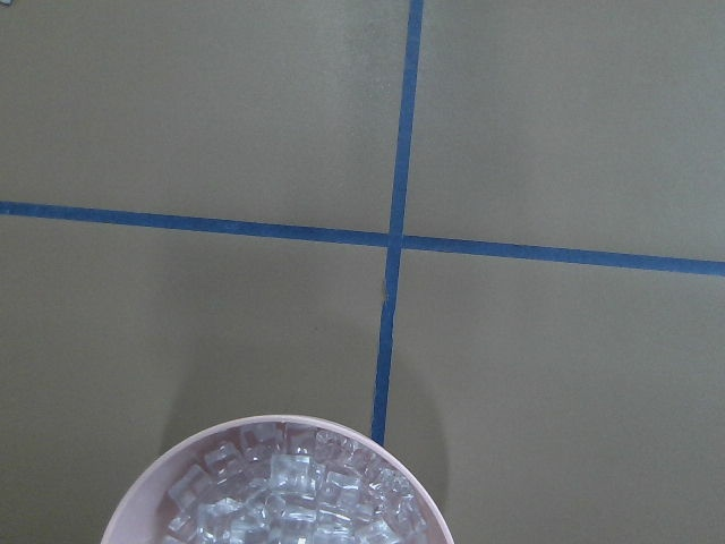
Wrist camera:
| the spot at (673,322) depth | 0.38 meters |
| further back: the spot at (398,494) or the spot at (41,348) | The spot at (41,348) |
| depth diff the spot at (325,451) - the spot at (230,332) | -0.06 meters |
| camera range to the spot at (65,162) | 0.39 meters |
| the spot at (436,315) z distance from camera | 0.38 meters |
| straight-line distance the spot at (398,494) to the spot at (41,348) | 0.28 meters |
